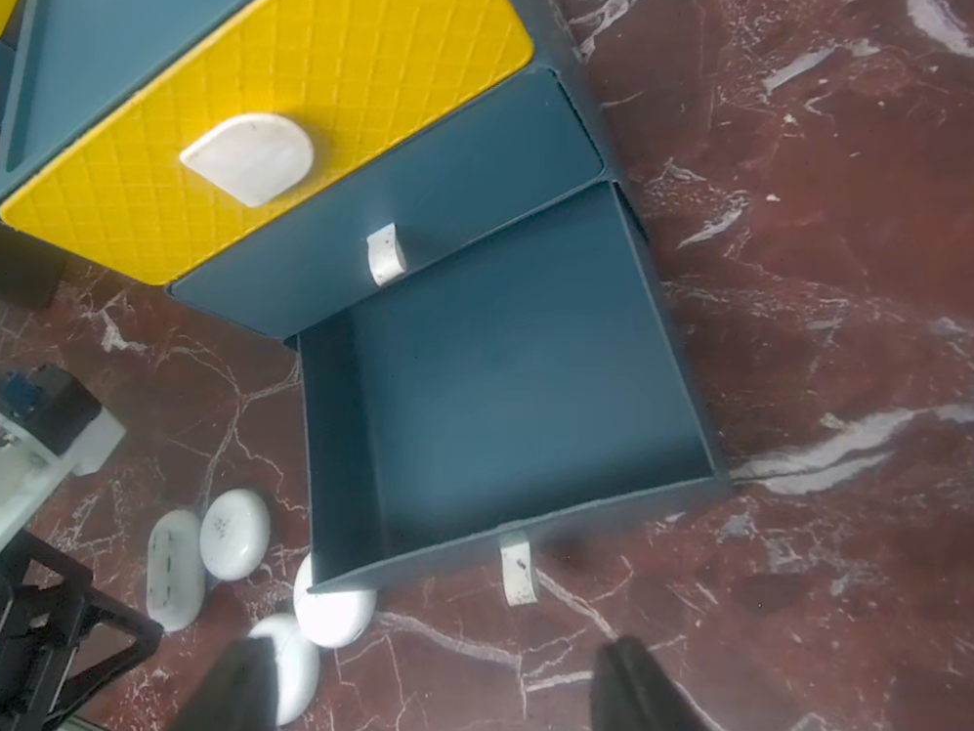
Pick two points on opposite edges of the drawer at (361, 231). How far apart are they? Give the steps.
Actual span: about 18.4 cm
Edges: (212, 312), (578, 115)
Span in pixels = sqrt((578 - 212)^2 + (312 - 115)^2) = 416 px
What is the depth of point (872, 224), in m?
0.289
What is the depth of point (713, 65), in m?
0.355
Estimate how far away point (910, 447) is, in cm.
25.7
